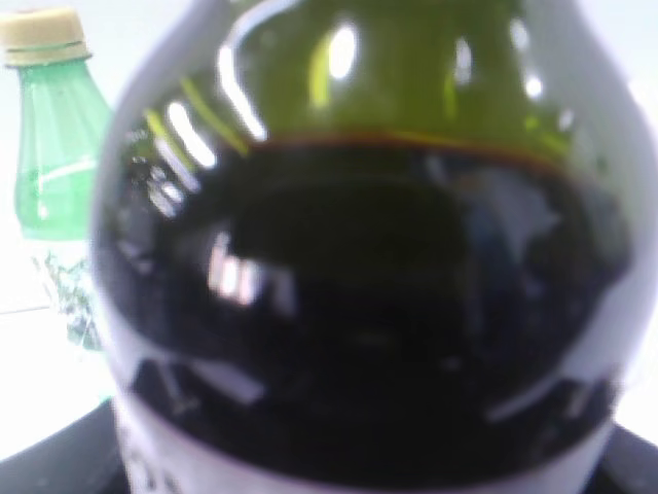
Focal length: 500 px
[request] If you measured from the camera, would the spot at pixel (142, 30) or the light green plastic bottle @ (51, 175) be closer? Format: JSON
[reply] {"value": "light green plastic bottle @ (51, 175)"}
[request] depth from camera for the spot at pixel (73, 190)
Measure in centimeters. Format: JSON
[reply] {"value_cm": 19.8}
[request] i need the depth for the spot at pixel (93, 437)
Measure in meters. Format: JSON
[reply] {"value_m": 0.074}
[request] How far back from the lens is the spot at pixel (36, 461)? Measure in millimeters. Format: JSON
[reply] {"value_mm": 68}
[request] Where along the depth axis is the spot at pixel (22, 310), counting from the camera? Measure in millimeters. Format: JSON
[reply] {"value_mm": 400}
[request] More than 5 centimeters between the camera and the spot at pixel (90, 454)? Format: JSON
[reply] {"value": true}
